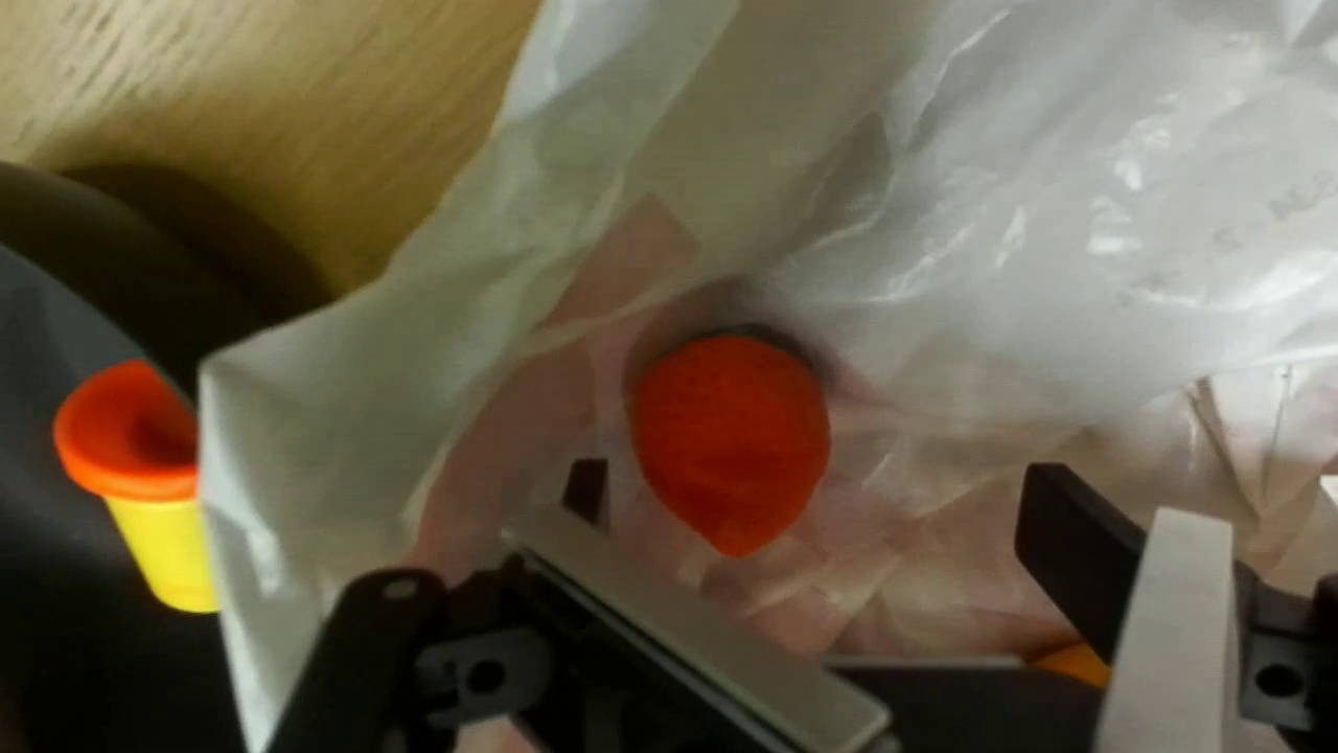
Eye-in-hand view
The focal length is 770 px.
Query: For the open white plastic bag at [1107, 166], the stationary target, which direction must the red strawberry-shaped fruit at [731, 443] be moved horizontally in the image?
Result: right
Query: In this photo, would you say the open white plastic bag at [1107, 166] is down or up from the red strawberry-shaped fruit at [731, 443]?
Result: up
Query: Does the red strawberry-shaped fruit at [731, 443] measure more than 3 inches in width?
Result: No.
